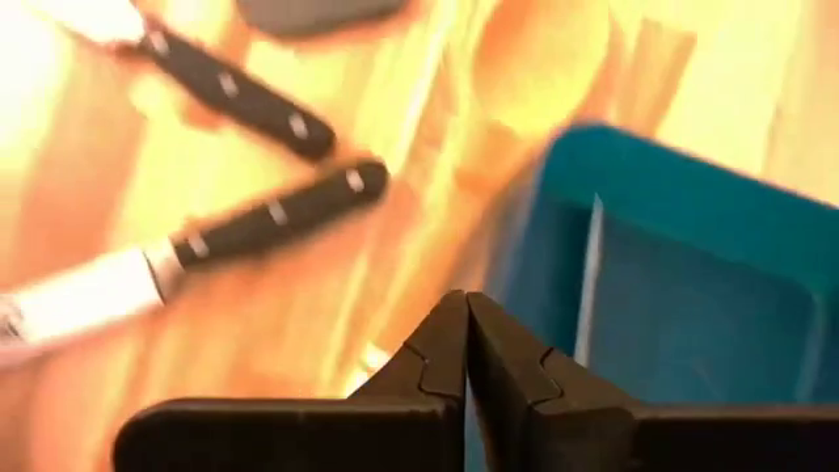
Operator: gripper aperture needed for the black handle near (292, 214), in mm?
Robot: Roughly 20 millimetres.
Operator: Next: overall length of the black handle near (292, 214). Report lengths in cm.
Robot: Maybe 10.0 centimetres.
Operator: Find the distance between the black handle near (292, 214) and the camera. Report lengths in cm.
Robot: It's roughly 19.0 centimetres from the lens.
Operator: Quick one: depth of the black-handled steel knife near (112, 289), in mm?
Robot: About 188 millimetres.
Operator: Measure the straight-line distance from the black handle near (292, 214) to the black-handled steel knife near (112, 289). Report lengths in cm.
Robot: That's roughly 8.7 centimetres.
